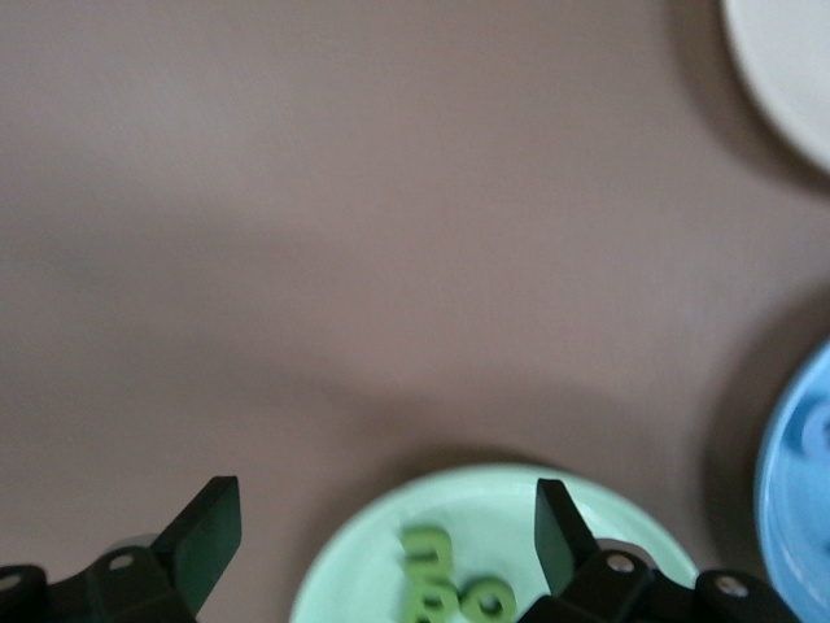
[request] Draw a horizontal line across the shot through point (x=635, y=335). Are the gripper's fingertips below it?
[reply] yes
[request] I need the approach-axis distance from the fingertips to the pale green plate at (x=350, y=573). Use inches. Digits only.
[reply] 2.7
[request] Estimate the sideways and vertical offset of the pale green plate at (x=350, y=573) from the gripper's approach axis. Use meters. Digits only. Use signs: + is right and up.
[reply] (-0.022, -0.066)
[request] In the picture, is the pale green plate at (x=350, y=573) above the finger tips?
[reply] no
